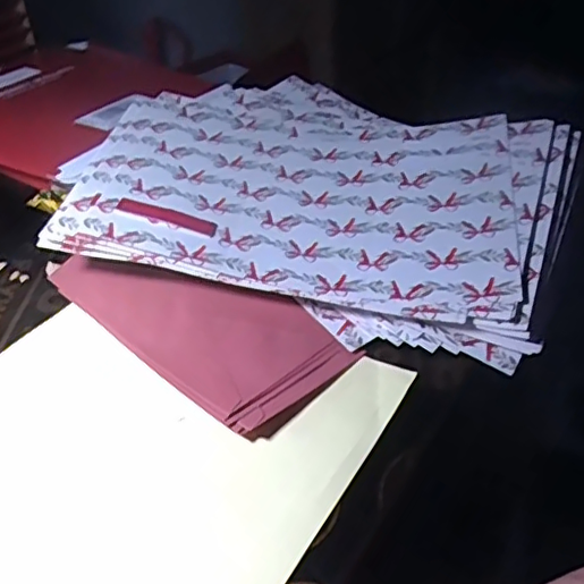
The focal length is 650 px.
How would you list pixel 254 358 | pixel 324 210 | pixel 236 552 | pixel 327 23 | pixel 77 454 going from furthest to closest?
pixel 327 23 > pixel 324 210 > pixel 254 358 > pixel 77 454 > pixel 236 552

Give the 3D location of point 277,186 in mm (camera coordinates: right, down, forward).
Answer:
(-10, -72, 445)

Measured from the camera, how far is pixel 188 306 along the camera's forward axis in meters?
0.395

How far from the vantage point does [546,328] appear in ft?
2.368

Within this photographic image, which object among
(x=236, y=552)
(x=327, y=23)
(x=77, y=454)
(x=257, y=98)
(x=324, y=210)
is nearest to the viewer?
(x=236, y=552)

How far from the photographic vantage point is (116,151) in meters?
0.451

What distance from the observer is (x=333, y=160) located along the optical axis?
1.543 ft

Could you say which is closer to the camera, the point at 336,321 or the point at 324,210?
the point at 336,321

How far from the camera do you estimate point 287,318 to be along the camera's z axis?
39.2 cm

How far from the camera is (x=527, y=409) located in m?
0.736

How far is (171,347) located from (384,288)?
0.420 ft

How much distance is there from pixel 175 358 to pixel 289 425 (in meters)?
0.077

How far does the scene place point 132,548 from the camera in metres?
0.295

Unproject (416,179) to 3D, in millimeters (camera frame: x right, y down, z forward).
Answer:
(85, -77, 442)

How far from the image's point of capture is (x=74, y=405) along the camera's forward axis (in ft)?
1.165

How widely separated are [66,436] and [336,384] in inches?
5.73

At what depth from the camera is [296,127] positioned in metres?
0.503

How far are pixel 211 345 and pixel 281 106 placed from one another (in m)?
0.242

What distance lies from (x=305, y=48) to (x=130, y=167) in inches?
34.18

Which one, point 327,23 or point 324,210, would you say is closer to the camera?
point 324,210

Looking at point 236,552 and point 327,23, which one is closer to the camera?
point 236,552

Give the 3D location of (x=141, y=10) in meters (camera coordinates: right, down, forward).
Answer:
(-0.273, -0.509, 1.178)

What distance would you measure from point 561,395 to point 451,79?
73.1 centimetres
